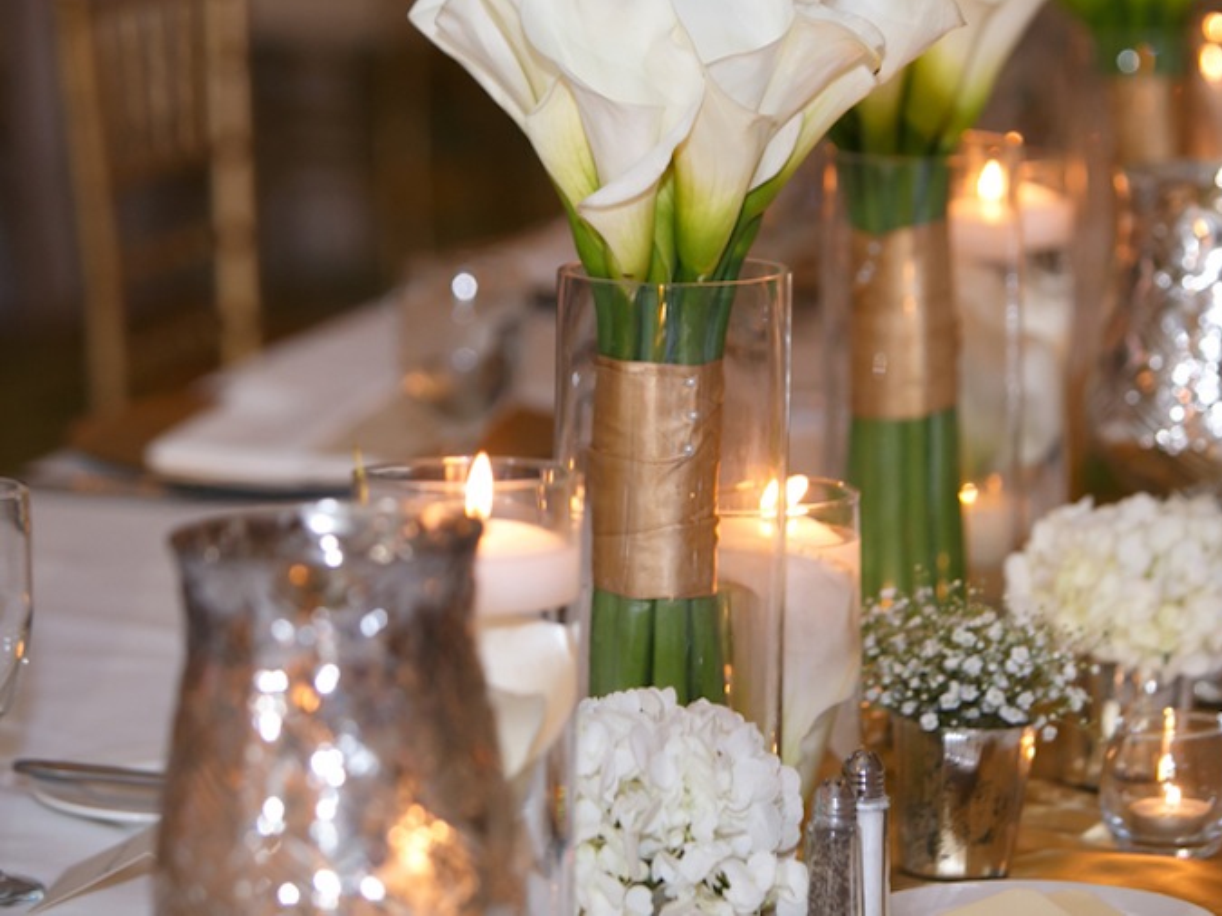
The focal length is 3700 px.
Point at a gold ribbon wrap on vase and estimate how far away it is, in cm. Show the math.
Pixel: (654, 477)
Edge pixels: (652, 598), (658, 362)
Span in the image = √((658 − 652)² + (598 − 362)²) = 236 px
Actual span ≈ 10.0 cm
Depth = focal length × actual span / span in the image = 3700 × 10.0 / 236 = 156.8 cm
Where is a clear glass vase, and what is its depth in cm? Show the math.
Pixel: (681, 478)
Edge pixels: (667, 286), (699, 697)
Span in the image = √((699 − 667)² + (697 − 286)²) = 412 px
Actual span ≈ 17.5 cm
Depth = focal length × actual span / span in the image = 3700 × 17.5 / 412 = 157.2 cm
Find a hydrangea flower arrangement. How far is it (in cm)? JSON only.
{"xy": [1141, 582], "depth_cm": 173.6}
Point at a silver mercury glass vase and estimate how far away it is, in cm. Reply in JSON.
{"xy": [1221, 364], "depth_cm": 192.4}
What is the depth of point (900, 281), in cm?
182.0
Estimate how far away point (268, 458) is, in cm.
232.8
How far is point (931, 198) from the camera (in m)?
1.828
